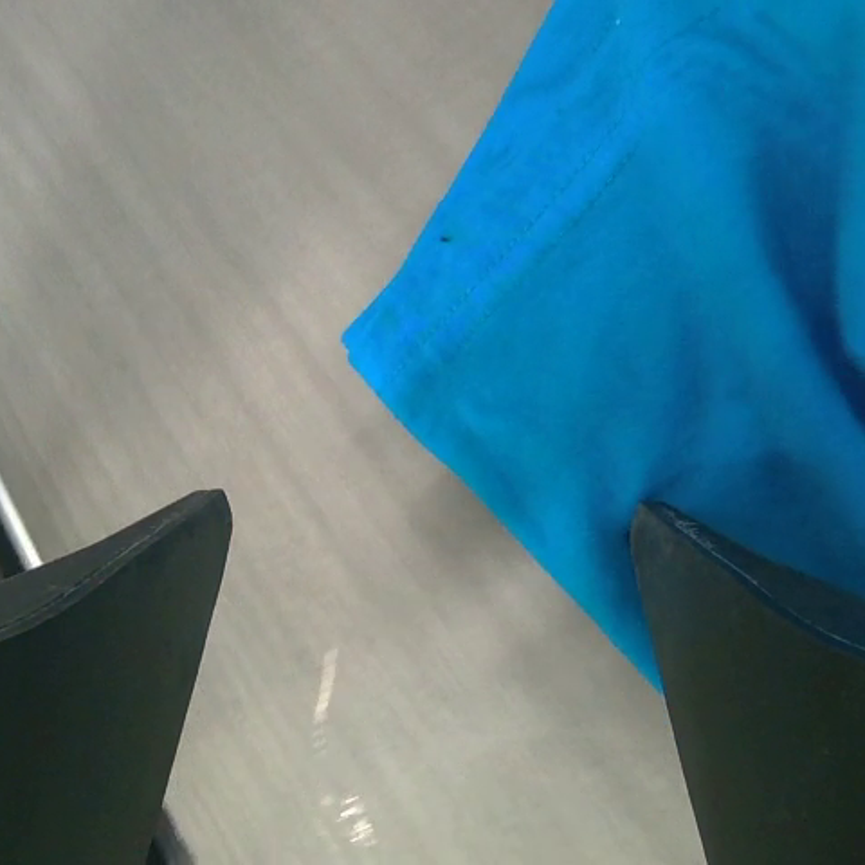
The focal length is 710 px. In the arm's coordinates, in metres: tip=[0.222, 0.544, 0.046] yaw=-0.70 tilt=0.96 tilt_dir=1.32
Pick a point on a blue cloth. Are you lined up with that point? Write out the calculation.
Blue cloth: pixel (707, 280)
Going straight down, the gripper lands at: (482, 502)
Offset right in the picture ~ 0.052 m
Offset up in the picture ~ 0.049 m
Picture right, in the arm's axes = (cos(yaw), sin(yaw)) = (cos(-0.70), sin(-0.70)) = (0.765, -0.644)
Picture up, in the arm's axes = (-sin(yaw), cos(yaw)) = (0.644, 0.765)
Move = offset right * picture right + offset up * picture up = 0.052 * (0.765, -0.644) + 0.049 * (0.644, 0.765) = (0.071, 0.004) m
Target = tip + move = (0.222, 0.544) + (0.071, 0.004) = (0.293, 0.548) m
Length of the move = sqrt(0.071**2 + 0.004**2) = 0.071 m
Lined up (within 0.02 m)? 0.071 >= 0.02, so no
